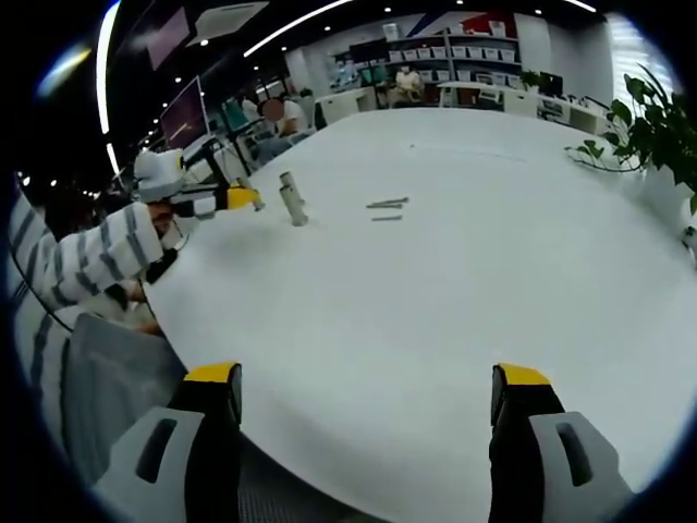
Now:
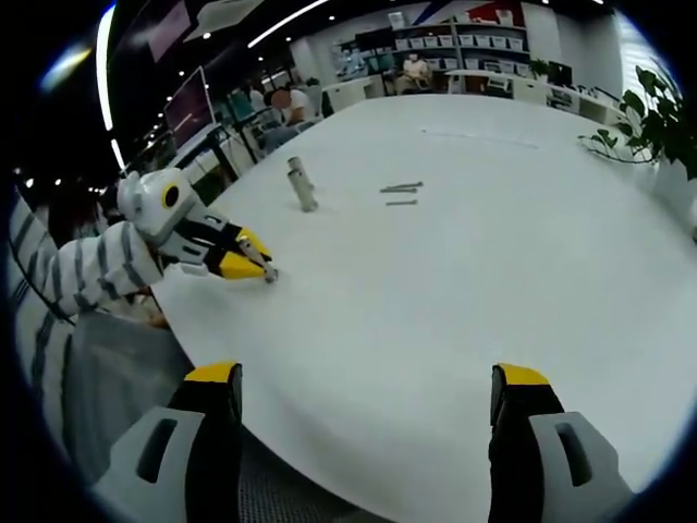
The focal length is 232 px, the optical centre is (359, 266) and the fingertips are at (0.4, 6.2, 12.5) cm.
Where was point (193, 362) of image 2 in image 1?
[187, 368]
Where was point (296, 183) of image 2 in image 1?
[287, 198]
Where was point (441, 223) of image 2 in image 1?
[425, 238]
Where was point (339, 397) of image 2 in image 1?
[332, 402]
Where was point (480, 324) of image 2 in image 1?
[468, 332]
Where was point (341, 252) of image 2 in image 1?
[329, 266]
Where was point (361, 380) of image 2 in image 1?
[351, 387]
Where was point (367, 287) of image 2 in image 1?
[354, 299]
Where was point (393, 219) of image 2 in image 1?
[380, 234]
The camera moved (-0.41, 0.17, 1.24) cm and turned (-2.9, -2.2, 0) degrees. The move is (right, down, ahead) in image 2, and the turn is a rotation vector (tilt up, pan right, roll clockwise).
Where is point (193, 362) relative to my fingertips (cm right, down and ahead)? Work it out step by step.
Match in image 1: (187, 368)
Lens distortion: too large to triangulate
Depth by eye: about 20.6 cm
Right of the camera: about -19.8 cm
Down from the camera: about 11.4 cm
From the fingertips = (right, down, depth) - fingertips = (-19.8, 11.4, 20.6) - (0.4, 6.2, 12.5) = (-20.2, 5.2, 8.1) cm
Is that point where the fingertips would close? no
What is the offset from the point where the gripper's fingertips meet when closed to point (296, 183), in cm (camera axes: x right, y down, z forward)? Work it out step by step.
Match in image 1: (287, 198)
Lens distortion: small
Corrected for the turn = (287, 198) rotated by (2.9, 2.2, 0) degrees = (296, 186)
Disparity in y = 186 - 183 = 3 px, too small to triangulate
Depth by eye: about 29.4 cm
Right of the camera: about -8.5 cm
Down from the camera: about -11.3 cm
From the fingertips = (right, down, depth) - fingertips = (-8.5, -11.3, 29.4) - (0.4, 6.2, 12.5) = (-8.9, -17.5, 16.9) cm
Is that point where the fingertips would close? no
